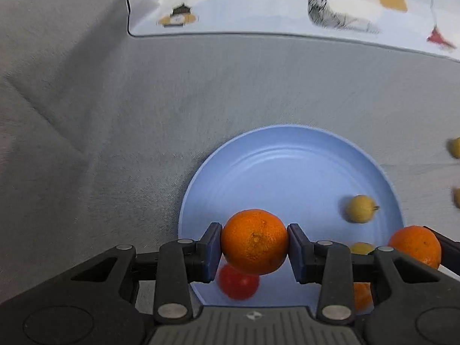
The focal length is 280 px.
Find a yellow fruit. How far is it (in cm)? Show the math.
Position in the image: (358, 208)
Edges: (357, 223), (366, 195)
Apparent size = √((366 - 357)² + (223 - 195)²) = 29 px
Actual size ≈ 2.6 cm
Depth = focal length × actual size / apparent size = 280 × 2.6 / 29 = 25.1 cm
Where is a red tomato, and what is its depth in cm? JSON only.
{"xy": [238, 281], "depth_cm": 19.5}
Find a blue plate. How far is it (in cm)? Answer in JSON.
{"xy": [283, 144], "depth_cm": 26.7}
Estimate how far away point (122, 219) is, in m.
0.229
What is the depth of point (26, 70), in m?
0.159
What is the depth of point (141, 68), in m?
0.322
